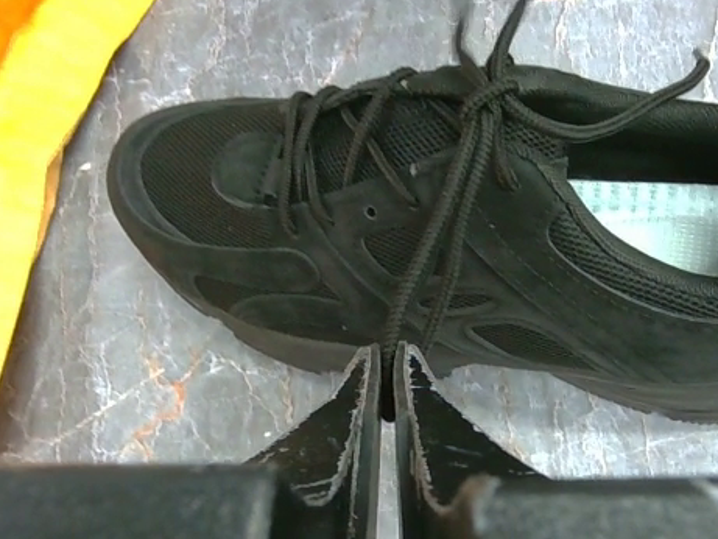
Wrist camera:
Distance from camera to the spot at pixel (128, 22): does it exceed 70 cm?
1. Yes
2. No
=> 2
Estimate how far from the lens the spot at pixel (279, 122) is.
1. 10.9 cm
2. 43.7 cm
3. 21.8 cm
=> 3
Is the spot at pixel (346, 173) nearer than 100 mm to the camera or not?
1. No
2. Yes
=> 1
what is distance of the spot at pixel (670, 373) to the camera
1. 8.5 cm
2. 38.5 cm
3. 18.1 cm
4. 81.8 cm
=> 3
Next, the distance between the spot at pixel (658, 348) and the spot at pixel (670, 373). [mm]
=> 15 mm
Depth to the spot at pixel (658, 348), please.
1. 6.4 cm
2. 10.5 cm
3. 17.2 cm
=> 3
